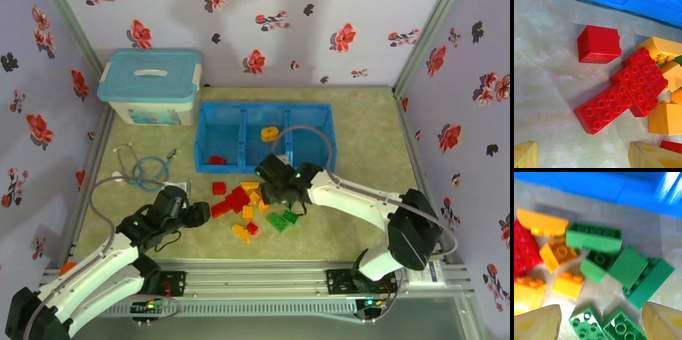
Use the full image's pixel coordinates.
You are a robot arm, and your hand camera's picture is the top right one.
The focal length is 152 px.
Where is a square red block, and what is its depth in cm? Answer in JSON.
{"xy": [599, 43], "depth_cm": 16.1}
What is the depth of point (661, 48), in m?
0.197
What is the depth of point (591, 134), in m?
0.163
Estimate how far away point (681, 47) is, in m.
0.212
